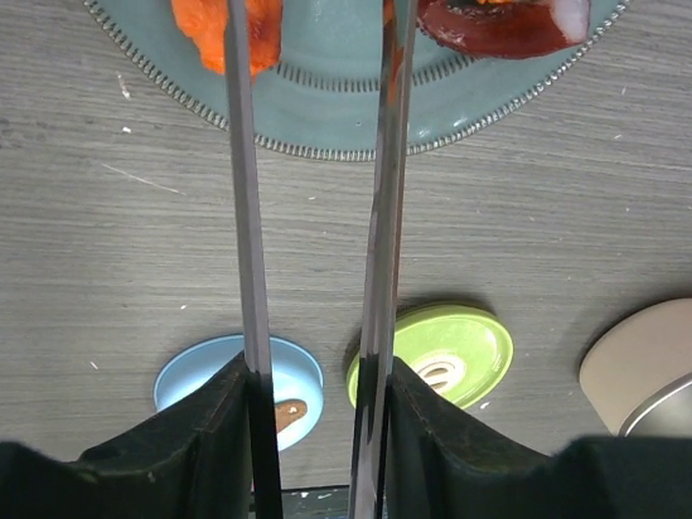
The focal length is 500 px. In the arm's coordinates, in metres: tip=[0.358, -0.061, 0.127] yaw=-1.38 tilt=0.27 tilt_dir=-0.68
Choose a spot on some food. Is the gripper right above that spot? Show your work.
Food: at (202, 19)
Going straight down, the gripper lands at: (317, 360)
Offset right in the picture ≈ -0.021 m
Offset up in the picture ≈ 0.076 m
Picture right, in the arm's axes = (cos(yaw), sin(yaw)) = (cos(-1.38), sin(-1.38)) = (0.190, -0.982)
Picture up, in the arm's axes = (-sin(yaw), cos(yaw)) = (0.982, 0.190)
Move = offset right · picture right + offset up · picture up = -0.021 · (0.190, -0.982) + 0.076 · (0.982, 0.190) = (0.071, 0.035) m
New position = tip + move = (0.358, -0.061) + (0.071, 0.035) = (0.429, -0.026) m
Length of the move = √(0.071² + 0.035²) = 0.079 m
Lined up (within 0.02 m)? 0.079 ≥ 0.02, so no
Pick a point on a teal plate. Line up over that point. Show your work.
Teal plate: at (317, 100)
Going straight down, the gripper lands at: (317, 360)
Offset right in the picture ≈ 0.019 m
Offset up in the picture ≈ 0.045 m
Picture right, in the arm's axes = (cos(yaw), sin(yaw)) = (cos(-1.38), sin(-1.38)) = (0.190, -0.982)
Picture up, in the arm's axes = (-sin(yaw), cos(yaw)) = (0.982, 0.190)
Move = offset right · picture right + offset up · picture up = 0.019 · (0.190, -0.982) + 0.045 · (0.982, 0.190) = (0.048, -0.010) m
New position = tip + move = (0.358, -0.061) + (0.048, -0.010) = (0.406, -0.071) m
Length of the move = √(0.048² + (-0.010)²) = 0.049 m
Already lined up (within 0.02 m)? 0.049 ≥ 0.02, so no
